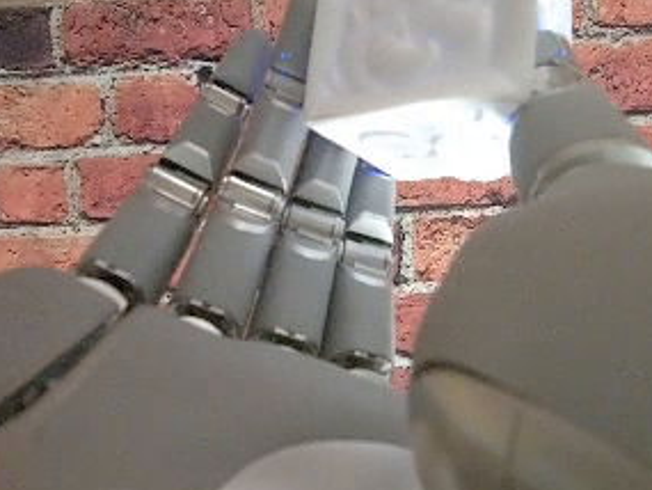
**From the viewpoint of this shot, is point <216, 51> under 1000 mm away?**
Yes.

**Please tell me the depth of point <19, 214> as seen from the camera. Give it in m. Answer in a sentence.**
Point <19, 214> appears at a camera distance of 0.519 m.

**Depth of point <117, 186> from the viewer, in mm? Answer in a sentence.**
Along the camera's viewing axis, point <117, 186> is 507 mm out.

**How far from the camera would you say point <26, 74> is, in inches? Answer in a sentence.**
The camera is separated from point <26, 74> by 19.5 in.

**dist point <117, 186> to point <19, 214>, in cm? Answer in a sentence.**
The straight-line distance between point <117, 186> and point <19, 214> is 10.8 cm.

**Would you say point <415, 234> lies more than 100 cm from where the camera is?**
No.

